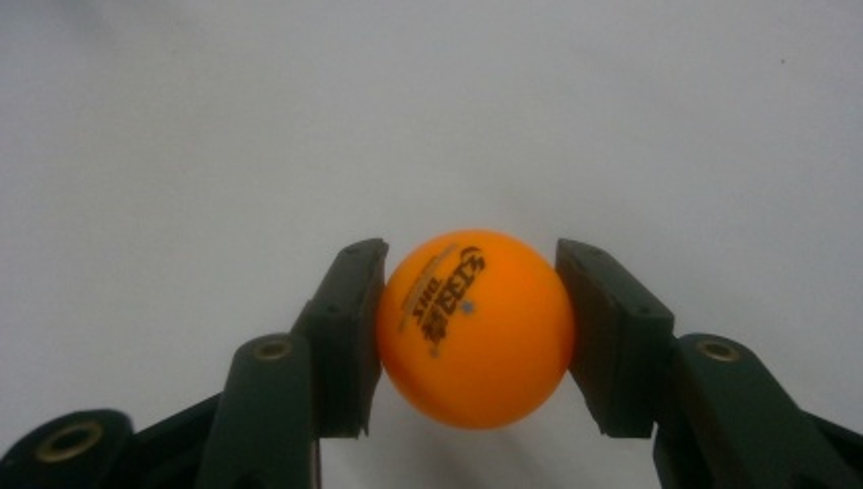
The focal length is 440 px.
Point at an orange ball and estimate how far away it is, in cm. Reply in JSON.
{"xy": [475, 310], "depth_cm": 7.5}
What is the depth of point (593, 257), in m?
0.089
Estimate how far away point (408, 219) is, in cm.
17.7
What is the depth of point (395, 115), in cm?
20.6
